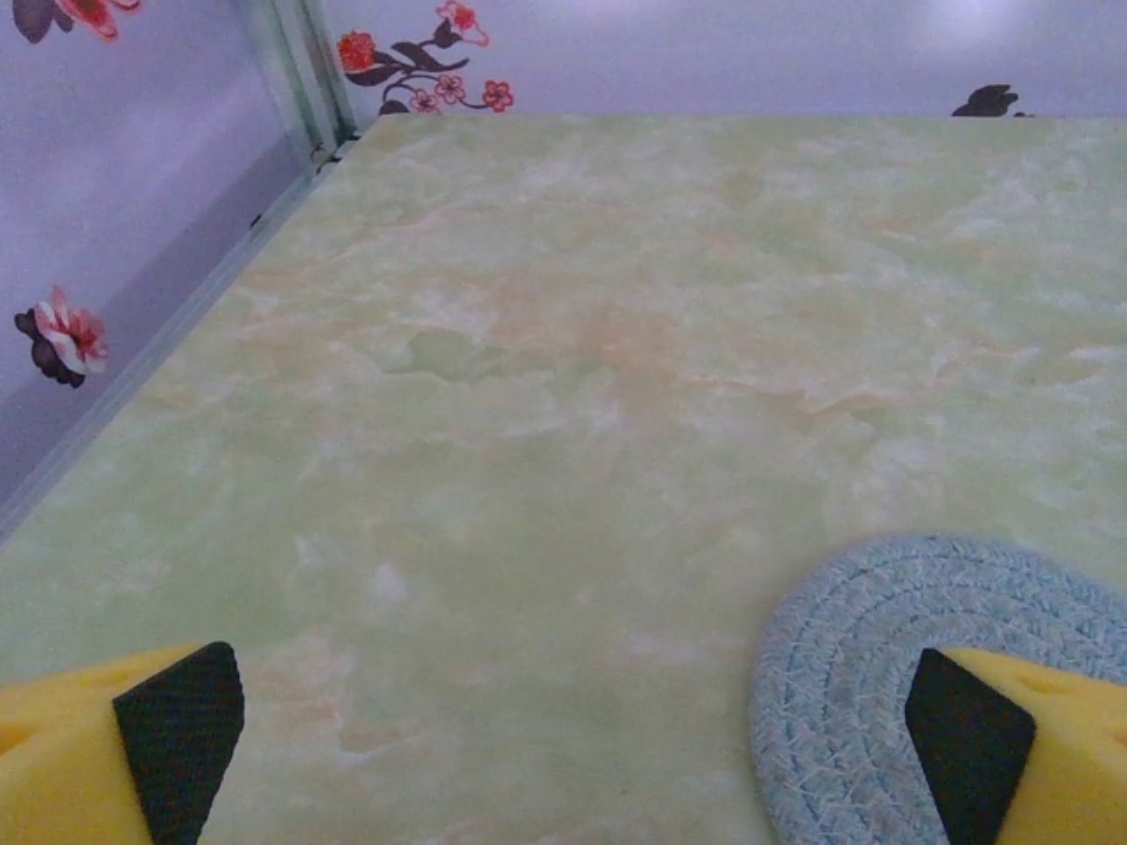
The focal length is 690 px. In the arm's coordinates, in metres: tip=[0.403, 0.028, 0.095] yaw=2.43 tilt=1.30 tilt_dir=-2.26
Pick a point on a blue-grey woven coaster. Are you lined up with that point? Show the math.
Blue-grey woven coaster: pixel (881, 676)
Going straight down, the gripper lands at: (599, 814)
Offset right in the picture ≈ 0.068 m
Offset up in the picture ≈ 0.028 m
Picture right, in the arm's axes = (cos(yaw), sin(yaw)) = (cos(2.43), sin(2.43)) = (-0.757, 0.653)
Picture up, in the arm's axes = (-sin(yaw), cos(yaw)) = (-0.653, -0.757)
Move = offset right × picture right + offset up × picture up = 0.068 × (-0.757, 0.653) + 0.028 × (-0.653, -0.757) = (-0.070, 0.023) m
Target = tip + move = (0.403, 0.028) + (-0.070, 0.023) = (0.333, 0.051) m
Distance to move = √((-0.070)² + 0.023²) = 0.074 m
Lined up (within 0.02 m)? 0.074 ≥ 0.02, so no
